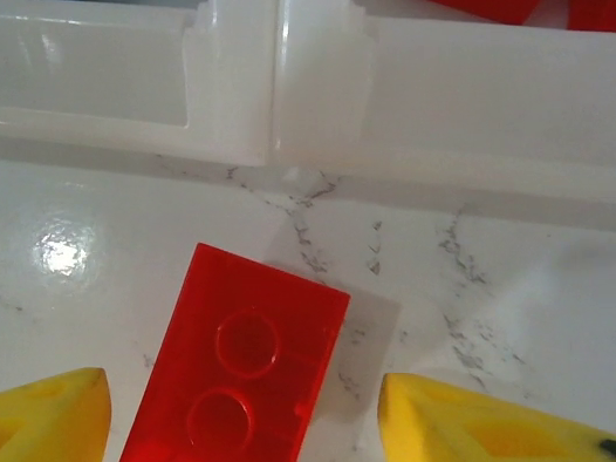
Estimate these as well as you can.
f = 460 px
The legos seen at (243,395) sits 4 millimetres from the gripper's fingertips.
